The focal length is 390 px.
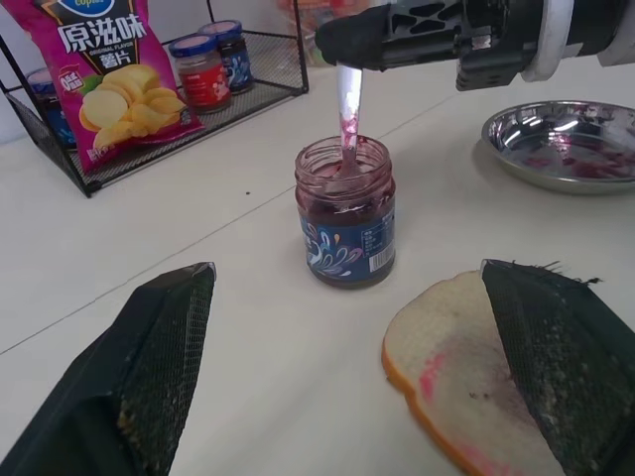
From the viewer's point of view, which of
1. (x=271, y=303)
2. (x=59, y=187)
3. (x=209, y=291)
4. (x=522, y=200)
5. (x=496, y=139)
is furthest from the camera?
(x=59, y=187)

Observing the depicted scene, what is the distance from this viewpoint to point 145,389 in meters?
0.063

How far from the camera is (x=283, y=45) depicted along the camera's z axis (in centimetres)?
54.8

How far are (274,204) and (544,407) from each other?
283 mm

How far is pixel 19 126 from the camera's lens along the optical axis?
0.528m

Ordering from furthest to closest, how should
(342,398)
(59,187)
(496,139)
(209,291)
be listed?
(59,187) > (496,139) > (342,398) > (209,291)

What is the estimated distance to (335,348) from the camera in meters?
0.223

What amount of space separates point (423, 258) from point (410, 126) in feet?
0.680

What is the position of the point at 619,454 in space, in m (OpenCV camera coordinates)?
(0.047, 0.033, 0.061)

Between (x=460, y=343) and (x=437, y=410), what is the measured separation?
38 millimetres

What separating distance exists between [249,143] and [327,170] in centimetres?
23.8

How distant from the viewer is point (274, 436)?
18.9cm

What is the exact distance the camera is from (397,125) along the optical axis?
0.430m

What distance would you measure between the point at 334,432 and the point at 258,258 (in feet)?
0.454

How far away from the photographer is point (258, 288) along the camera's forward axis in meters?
0.266

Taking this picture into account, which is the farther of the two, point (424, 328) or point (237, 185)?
point (237, 185)

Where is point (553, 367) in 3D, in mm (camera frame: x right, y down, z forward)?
(44, 24, 72)

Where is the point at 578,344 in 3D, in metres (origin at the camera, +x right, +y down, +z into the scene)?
(0.043, 0.017, 0.065)

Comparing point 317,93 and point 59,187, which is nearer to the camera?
point 59,187

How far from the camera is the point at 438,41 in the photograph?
0.645 feet

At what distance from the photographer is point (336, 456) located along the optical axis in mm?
179

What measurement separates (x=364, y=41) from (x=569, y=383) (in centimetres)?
19.1

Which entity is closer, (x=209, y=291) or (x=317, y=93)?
(x=209, y=291)
